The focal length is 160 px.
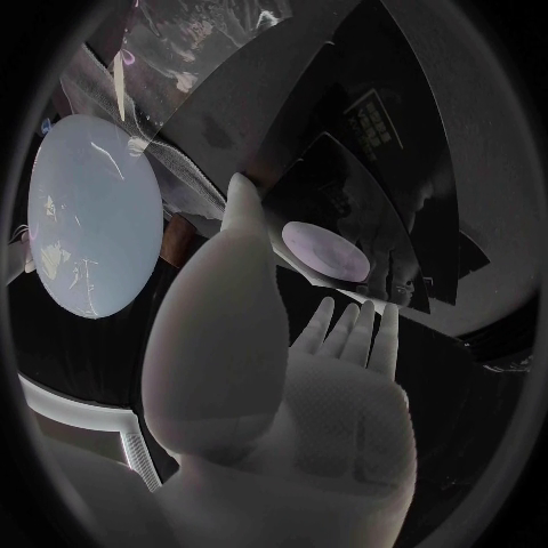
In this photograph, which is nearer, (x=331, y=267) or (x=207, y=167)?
(x=207, y=167)

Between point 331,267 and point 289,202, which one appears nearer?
point 289,202

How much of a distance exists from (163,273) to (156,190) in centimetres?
124.9

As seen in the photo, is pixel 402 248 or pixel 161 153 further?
pixel 161 153

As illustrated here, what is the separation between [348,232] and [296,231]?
5.0 cm

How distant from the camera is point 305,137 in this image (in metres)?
0.061

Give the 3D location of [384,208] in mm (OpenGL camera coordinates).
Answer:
(58, 28, -68)

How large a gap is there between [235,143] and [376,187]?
0.087 metres

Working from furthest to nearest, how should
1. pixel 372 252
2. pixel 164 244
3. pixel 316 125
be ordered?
pixel 164 244 → pixel 372 252 → pixel 316 125

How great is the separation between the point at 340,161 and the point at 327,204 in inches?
1.16

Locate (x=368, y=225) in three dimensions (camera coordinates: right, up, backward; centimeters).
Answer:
(5.8, 2.4, -8.4)

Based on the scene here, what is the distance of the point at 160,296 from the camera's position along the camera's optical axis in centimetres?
107.1

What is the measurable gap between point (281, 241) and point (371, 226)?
0.333 ft

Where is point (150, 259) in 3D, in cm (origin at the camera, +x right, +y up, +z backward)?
(-15.0, 1.4, -14.9)

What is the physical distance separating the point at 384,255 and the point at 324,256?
5.9 cm

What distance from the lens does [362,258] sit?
11.4 cm

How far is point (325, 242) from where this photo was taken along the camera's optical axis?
126 mm

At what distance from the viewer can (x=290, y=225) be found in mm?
133

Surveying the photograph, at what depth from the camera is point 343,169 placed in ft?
0.212

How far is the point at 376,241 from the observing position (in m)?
0.090

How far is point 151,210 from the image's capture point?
0.437 feet

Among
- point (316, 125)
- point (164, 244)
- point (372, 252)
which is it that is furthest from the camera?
point (164, 244)

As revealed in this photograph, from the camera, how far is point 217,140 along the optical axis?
0.090 metres
